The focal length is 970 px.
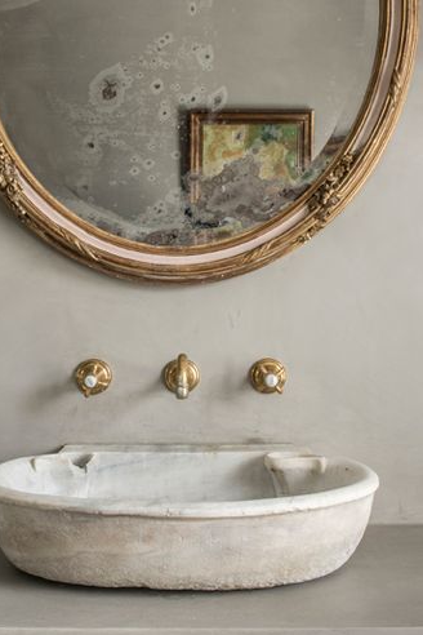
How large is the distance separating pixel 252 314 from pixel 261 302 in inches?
1.0

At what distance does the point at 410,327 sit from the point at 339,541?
18.0 inches

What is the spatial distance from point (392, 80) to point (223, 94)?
0.89ft

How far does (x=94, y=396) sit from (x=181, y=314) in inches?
7.7

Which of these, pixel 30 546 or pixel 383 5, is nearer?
pixel 30 546

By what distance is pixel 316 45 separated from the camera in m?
1.54

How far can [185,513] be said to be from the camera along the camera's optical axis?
1178 millimetres

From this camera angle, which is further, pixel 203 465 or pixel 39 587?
pixel 203 465

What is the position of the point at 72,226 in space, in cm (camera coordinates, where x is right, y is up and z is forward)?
(-22, 15, 154)

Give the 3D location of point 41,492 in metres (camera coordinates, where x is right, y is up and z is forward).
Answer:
(-0.26, -0.26, 1.47)

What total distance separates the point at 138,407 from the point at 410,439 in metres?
0.45

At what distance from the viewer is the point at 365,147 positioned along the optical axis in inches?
60.6

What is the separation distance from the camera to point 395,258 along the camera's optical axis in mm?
1594

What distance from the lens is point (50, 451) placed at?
1584 mm

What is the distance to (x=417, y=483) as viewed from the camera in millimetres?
1609

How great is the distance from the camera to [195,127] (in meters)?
1.54

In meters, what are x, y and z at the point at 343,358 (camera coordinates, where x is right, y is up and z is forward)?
(0.22, -0.07, 1.60)

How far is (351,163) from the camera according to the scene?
1.54 m

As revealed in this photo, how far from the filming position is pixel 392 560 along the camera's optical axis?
1.40 m

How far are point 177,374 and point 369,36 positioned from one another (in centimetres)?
62

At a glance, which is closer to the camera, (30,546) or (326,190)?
(30,546)
